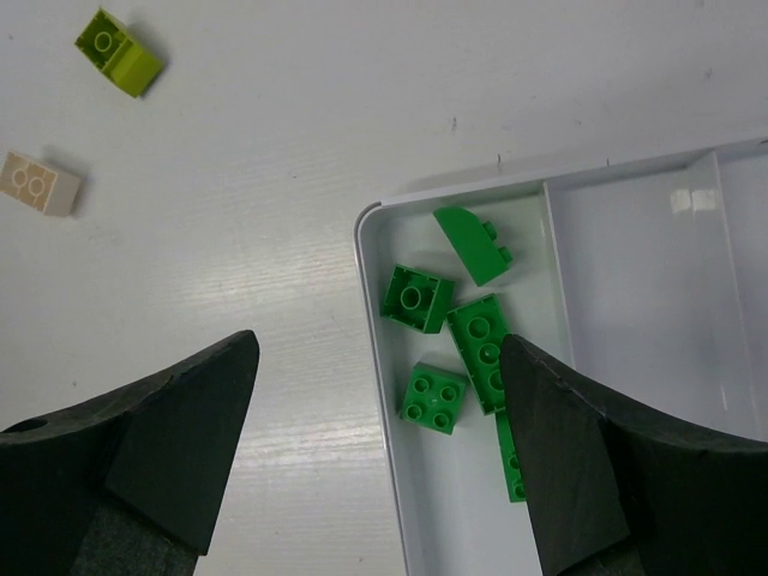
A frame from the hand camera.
### In terms of the image's left and right, which way does the white tray at (636,281) go to reach the dark green lego at (486,261)?
(a) right
(b) left
b

### Does the dark green lego at (486,261) span more than 0.5 inches in width?
(a) Yes
(b) No
a

